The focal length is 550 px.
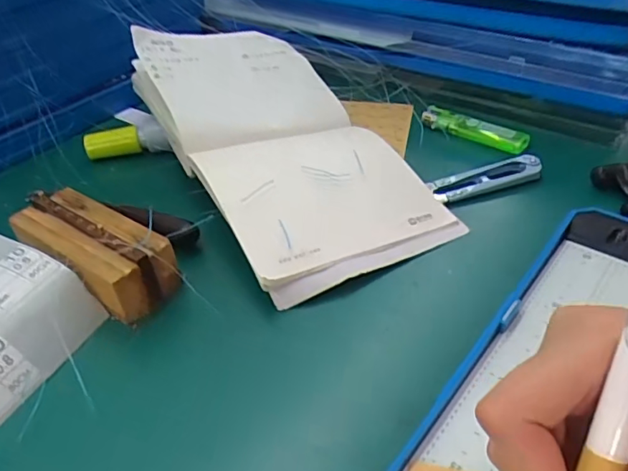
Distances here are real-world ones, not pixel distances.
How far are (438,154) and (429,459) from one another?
0.25 metres

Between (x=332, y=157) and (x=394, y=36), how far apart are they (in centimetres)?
18.5

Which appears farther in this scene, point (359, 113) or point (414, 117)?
point (359, 113)

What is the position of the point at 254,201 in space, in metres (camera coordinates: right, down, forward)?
(-0.033, -0.019, 0.302)

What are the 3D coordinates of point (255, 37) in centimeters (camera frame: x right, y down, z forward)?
(-4.7, -15.7, 43.5)

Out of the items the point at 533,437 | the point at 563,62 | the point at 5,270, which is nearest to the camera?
the point at 533,437

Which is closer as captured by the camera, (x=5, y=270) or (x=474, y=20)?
(x=5, y=270)

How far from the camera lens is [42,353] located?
25.0 centimetres

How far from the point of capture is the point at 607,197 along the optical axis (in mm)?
345

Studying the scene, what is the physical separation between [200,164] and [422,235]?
137 millimetres

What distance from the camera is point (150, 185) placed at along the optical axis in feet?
1.25

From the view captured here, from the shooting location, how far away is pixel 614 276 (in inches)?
11.08

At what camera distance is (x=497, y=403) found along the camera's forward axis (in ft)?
0.52

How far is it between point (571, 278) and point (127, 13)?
1.119 feet

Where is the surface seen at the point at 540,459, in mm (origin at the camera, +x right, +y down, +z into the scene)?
(65, 63, 155)

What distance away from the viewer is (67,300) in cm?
26.5

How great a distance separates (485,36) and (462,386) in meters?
0.30

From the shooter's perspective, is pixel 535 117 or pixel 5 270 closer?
pixel 5 270

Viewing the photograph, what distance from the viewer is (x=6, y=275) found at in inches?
10.35

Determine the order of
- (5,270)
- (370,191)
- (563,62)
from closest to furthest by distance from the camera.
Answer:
(5,270), (370,191), (563,62)

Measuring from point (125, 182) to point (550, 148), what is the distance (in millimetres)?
302

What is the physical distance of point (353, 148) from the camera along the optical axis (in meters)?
0.36

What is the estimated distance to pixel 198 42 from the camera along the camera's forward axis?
41.0 centimetres
